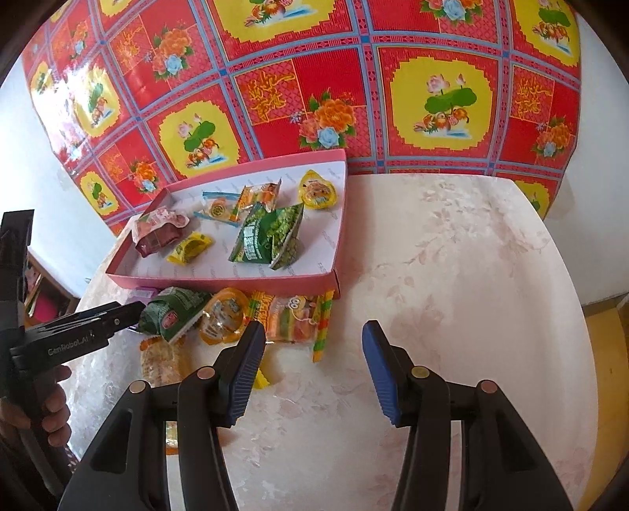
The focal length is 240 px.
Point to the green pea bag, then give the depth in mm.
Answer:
(175, 311), 152 mm

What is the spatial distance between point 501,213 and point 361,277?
163mm

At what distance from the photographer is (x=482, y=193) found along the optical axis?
0.205 m

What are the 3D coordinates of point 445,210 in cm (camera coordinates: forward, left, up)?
(20.0, -12.3, 5.0)

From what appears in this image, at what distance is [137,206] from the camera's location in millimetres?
355

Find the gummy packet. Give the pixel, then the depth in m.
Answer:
(293, 318), 0.147 m

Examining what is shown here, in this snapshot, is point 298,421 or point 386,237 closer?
point 298,421

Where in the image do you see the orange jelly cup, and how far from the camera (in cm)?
(222, 317), 16.3 cm

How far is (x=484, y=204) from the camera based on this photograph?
0.634 feet

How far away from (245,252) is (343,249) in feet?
0.270

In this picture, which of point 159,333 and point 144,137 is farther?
point 144,137

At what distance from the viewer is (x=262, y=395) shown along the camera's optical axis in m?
0.138

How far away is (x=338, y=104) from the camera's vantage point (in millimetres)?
210

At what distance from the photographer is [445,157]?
0.234 metres

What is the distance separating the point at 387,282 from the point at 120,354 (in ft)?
0.881

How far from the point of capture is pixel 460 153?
0.225 m

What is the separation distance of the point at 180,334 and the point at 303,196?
164 mm

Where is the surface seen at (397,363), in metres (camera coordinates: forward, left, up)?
(0.079, -0.030, -0.036)

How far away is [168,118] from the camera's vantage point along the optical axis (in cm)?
22.6

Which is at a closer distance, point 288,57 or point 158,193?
point 288,57
